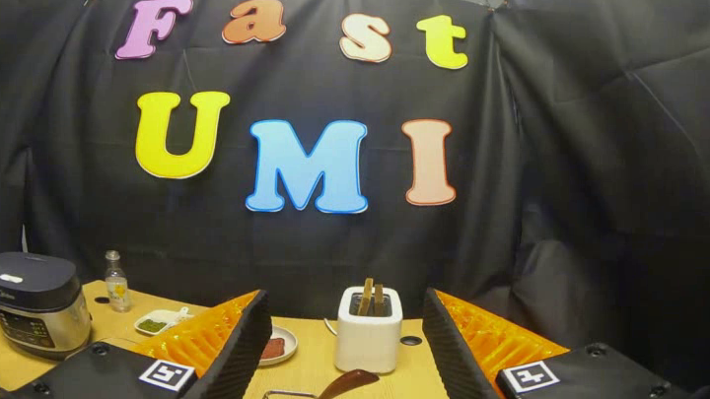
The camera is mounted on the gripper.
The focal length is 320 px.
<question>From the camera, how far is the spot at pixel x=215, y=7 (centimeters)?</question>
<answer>91.5 centimeters</answer>
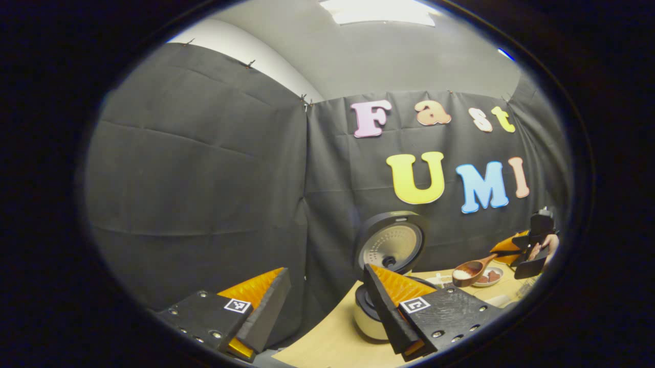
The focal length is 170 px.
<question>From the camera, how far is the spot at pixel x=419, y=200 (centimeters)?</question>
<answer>80.4 centimeters</answer>
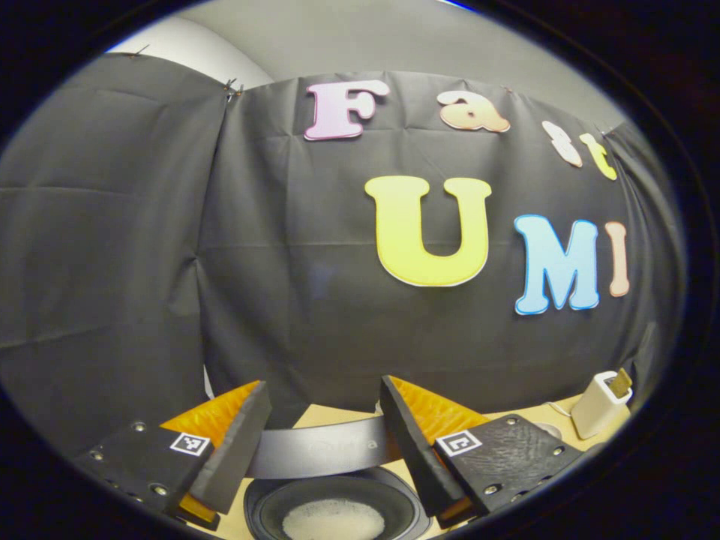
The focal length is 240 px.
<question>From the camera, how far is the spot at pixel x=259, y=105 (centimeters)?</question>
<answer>64.4 centimeters</answer>
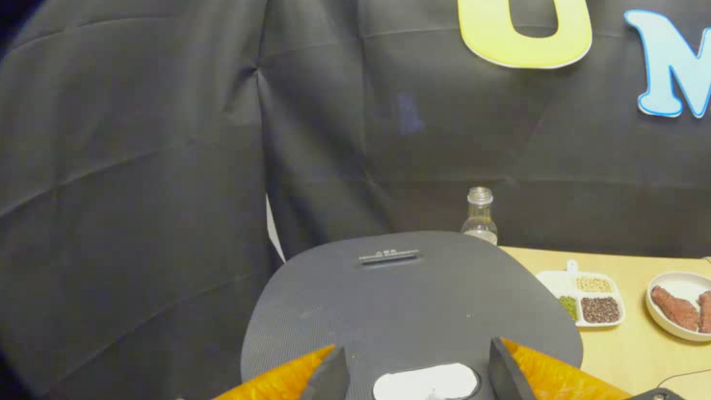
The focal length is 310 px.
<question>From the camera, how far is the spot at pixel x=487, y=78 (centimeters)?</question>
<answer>56.5 centimeters</answer>
